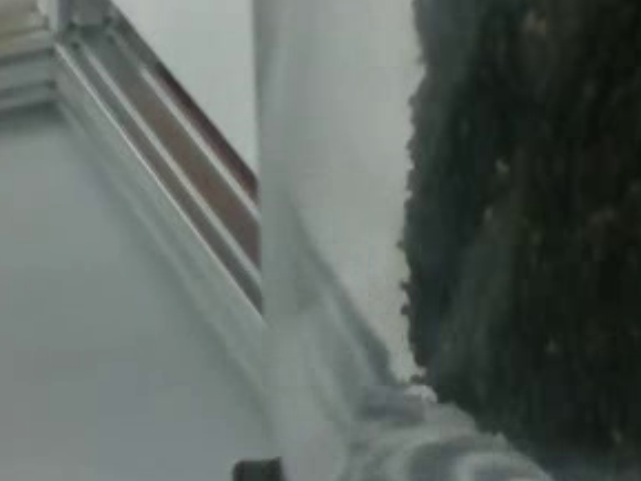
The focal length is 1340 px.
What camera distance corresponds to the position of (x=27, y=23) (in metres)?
0.992

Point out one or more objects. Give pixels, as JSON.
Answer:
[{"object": "jar", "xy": [484, 258]}, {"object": "black grains", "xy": [639, 147]}]

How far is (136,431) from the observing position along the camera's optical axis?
773mm

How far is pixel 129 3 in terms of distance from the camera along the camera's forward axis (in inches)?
31.00

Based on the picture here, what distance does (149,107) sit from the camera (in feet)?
3.092

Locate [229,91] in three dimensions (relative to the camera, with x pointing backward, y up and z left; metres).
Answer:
(-0.702, 0.078, 0.048)

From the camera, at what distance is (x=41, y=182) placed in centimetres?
93.0

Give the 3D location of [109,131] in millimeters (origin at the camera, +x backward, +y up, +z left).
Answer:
(-934, 76, 147)

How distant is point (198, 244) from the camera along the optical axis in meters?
0.846

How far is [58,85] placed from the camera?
997mm

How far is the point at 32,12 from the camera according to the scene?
3.281 ft
